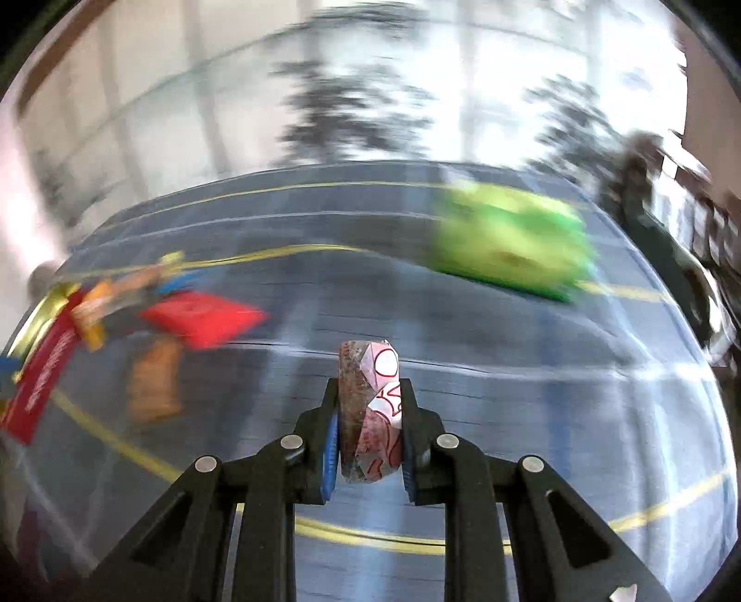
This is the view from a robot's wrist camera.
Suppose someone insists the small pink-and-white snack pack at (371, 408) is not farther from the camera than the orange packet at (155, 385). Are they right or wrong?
right

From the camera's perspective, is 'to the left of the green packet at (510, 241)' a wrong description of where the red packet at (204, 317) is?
no

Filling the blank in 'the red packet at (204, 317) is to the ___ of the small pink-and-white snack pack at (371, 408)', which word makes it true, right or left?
left

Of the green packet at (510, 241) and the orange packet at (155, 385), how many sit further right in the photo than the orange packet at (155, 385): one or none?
one

